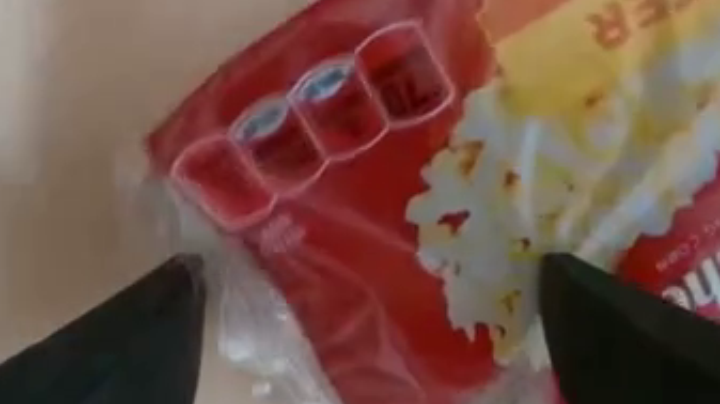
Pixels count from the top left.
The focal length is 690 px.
Query: How far to the left or right of where the gripper is pointing is the lone popcorn bag at (642, 137)?
[A] 3.8 cm to the left [B] 3.8 cm to the right
Result: [B] 3.8 cm to the right
Query: camera view, up or down, to get the fingers pointed at the lone popcorn bag at (642, 137)
[A] up [B] down
Result: [A] up
